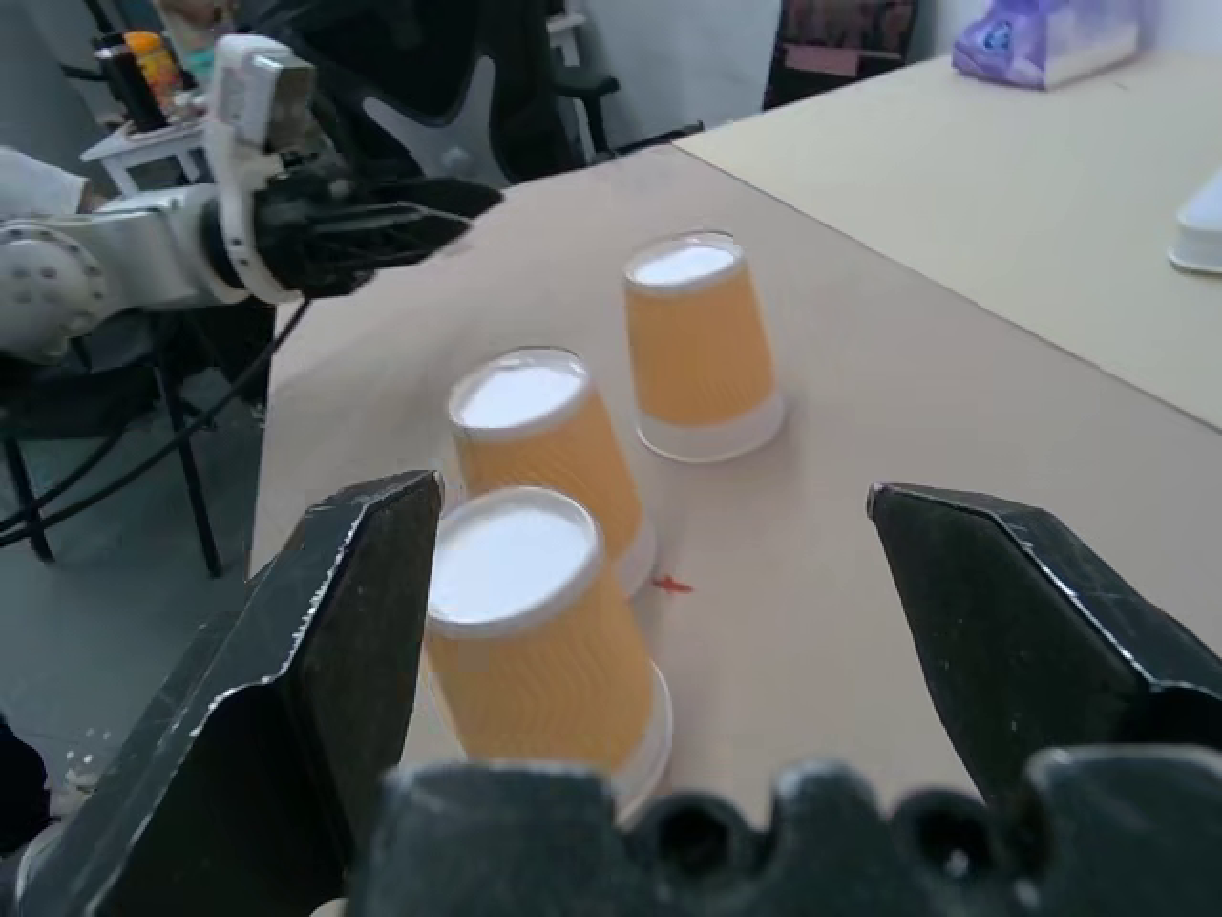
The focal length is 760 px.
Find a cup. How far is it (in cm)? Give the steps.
Position in the image: (711, 405)
Edges: (667, 238), (721, 460)
Span in pixels = sqrt((721 - 667)^2 + (460 - 238)^2) = 228 px
Physical span: about 10.2 cm
Depth = focal length * physical span / span in pixels = 760 * 10.2 / 228 = 34.0 cm
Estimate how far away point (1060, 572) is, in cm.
6.8
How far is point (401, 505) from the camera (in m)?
0.084
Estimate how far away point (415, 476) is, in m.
0.094
